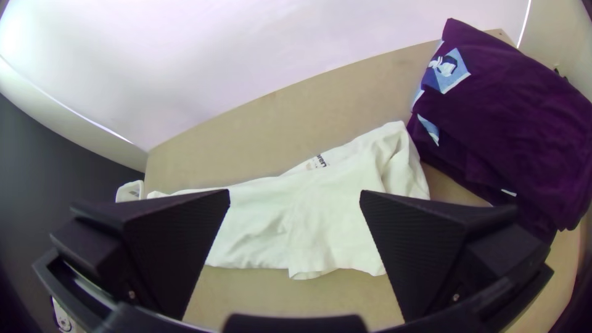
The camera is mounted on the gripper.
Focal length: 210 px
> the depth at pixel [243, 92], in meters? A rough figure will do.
0.66 meters
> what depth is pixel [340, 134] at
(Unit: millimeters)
372 millimeters
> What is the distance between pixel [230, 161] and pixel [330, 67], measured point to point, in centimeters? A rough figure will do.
38 centimeters
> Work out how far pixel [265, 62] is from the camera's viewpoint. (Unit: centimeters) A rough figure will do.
56 centimeters
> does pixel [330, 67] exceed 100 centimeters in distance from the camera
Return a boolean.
false
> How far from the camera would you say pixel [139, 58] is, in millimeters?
467 millimeters
